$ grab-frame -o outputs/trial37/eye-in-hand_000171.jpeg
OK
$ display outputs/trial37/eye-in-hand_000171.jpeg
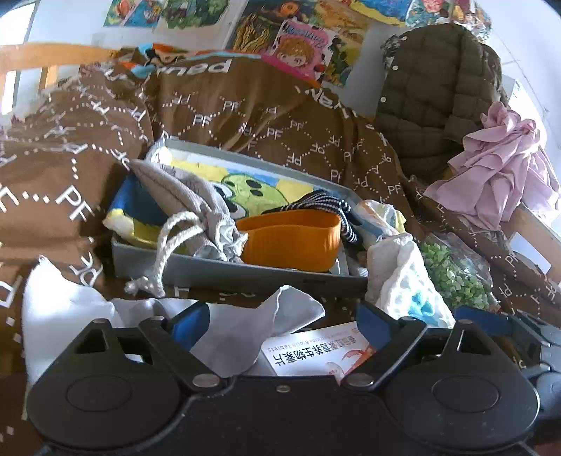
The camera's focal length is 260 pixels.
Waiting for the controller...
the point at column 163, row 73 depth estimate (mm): 457
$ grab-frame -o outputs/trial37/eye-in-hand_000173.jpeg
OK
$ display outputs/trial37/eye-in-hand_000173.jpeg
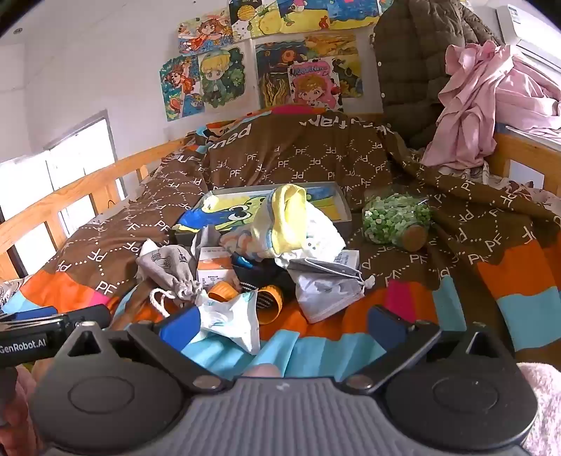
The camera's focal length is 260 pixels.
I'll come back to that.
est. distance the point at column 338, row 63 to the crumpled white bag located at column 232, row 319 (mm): 1302
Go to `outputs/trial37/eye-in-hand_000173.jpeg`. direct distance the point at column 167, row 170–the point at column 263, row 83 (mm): 720
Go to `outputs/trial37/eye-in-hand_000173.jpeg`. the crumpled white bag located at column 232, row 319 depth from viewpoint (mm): 274
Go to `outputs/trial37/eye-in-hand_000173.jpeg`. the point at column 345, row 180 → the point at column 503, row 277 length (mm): 528
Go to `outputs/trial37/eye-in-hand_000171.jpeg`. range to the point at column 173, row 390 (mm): 52
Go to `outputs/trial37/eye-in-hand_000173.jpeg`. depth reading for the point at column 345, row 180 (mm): 692
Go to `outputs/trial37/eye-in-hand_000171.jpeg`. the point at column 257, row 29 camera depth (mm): 778
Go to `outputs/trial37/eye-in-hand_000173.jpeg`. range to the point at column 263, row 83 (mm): 1155
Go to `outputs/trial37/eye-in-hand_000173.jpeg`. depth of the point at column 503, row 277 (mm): 217
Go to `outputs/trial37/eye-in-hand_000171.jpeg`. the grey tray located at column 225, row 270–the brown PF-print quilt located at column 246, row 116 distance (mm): 372
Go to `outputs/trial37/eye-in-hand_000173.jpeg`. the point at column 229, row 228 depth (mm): 572
